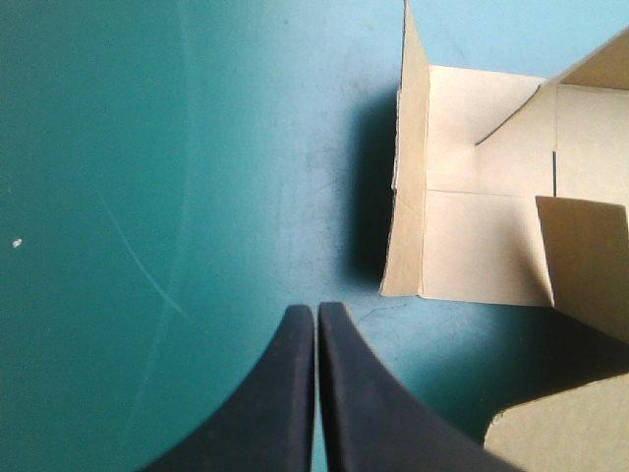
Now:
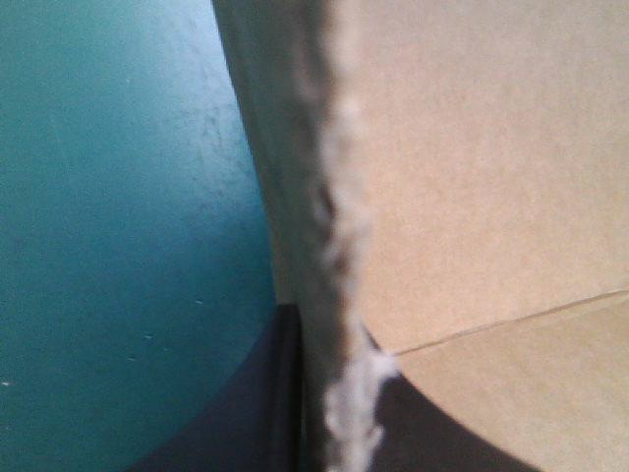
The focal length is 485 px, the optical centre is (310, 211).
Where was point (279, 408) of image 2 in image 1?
on the gripper
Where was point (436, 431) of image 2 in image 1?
on the gripper
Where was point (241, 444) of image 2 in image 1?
on the gripper
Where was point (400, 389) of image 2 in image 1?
on the gripper
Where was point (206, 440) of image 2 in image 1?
on the gripper
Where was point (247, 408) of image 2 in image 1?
on the gripper
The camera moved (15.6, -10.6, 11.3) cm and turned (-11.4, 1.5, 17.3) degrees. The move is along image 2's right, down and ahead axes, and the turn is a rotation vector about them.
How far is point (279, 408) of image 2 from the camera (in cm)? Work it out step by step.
Match in image 1: it moves with the camera, so can't triangulate
Depth by eye ≈ 7.4 cm
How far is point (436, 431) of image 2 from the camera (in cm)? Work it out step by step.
Match in image 1: it moves with the camera, so can't triangulate
Depth by eye ≈ 6.7 cm
